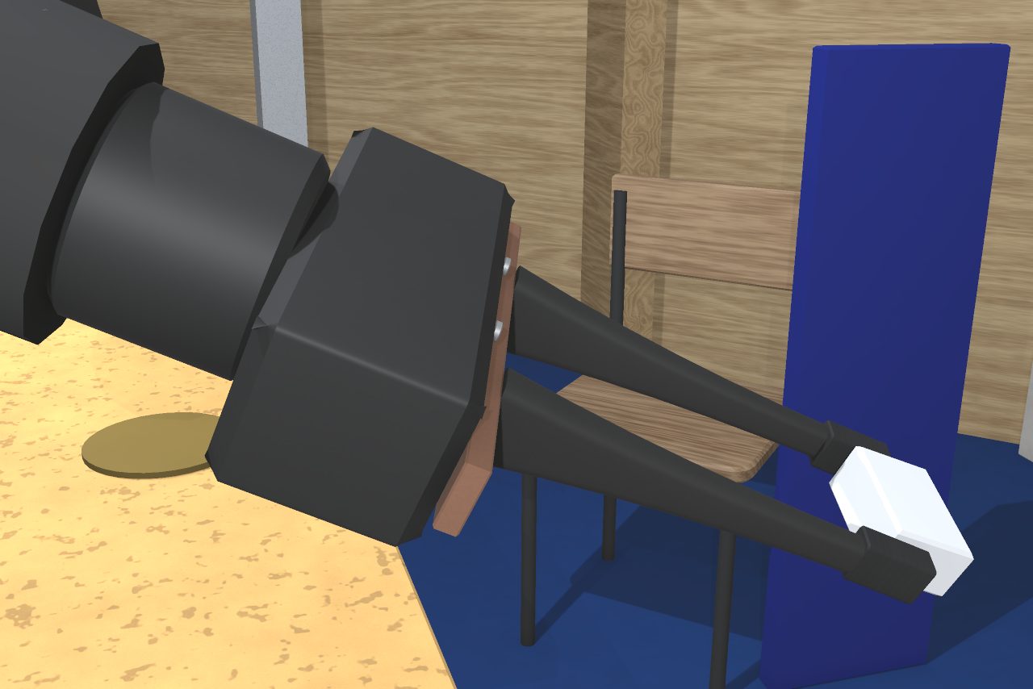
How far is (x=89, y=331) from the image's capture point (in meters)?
0.972

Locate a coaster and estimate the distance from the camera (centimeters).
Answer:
(152, 446), 73.0 centimeters

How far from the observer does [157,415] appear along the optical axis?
0.781m

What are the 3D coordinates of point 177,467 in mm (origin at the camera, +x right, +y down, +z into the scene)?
(-209, 76, 699)

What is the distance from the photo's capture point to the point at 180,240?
0.805 ft

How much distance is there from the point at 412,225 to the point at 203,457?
1.569ft

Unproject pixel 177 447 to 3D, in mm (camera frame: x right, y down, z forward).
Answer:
(-217, 66, 729)

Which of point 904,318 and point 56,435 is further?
point 904,318

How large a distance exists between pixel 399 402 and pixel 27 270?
0.278ft

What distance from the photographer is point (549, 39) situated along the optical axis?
11.384 ft

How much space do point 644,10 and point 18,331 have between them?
304.8 centimetres

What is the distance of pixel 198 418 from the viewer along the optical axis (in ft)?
2.545

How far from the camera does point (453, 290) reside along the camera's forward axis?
260 millimetres

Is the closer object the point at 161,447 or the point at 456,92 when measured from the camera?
the point at 161,447

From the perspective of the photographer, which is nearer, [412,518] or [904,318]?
[412,518]

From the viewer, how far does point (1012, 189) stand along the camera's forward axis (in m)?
2.964

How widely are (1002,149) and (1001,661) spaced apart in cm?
140.6

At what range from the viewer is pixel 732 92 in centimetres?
324.6
